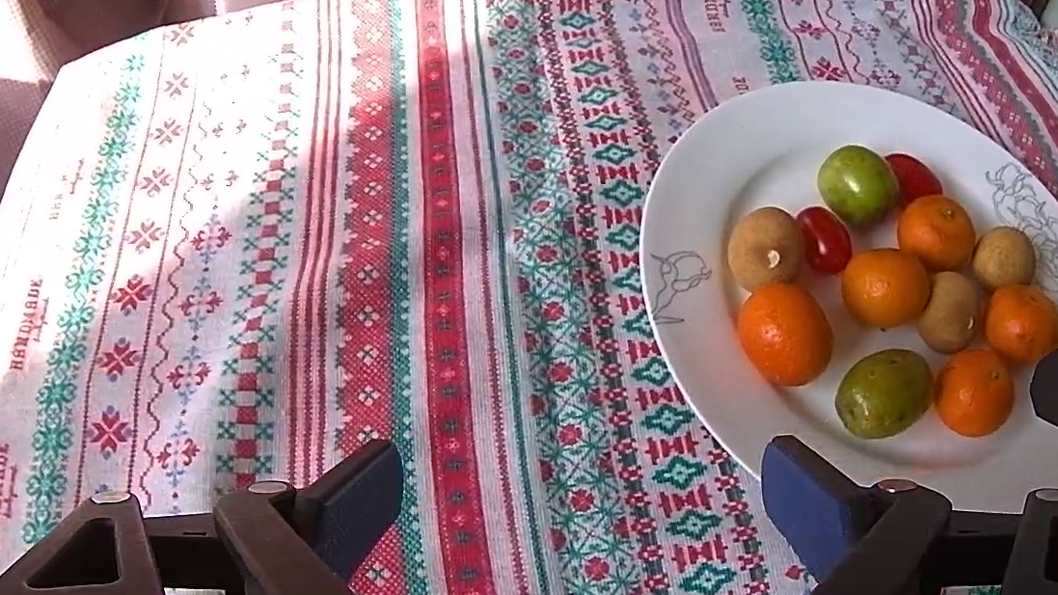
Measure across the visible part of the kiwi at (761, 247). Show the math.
Real span ~ 2.7 cm
Endpoints: (727, 256), (802, 238)
Span in pixels = sqrt((802 - 727)**2 + (256 - 238)**2) = 77 px
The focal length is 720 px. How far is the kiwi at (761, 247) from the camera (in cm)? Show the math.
Distance from the camera = focal length * real span / span in pixels = 720 * 2.7 / 77 = 25.2 cm
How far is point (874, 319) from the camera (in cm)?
23.6
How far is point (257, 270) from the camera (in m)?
0.249
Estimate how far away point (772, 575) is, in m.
0.200
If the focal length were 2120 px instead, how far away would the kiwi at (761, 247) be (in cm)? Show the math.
Distance from the camera = focal length * real span / span in pixels = 2120 * 2.7 / 77 = 74.3 cm
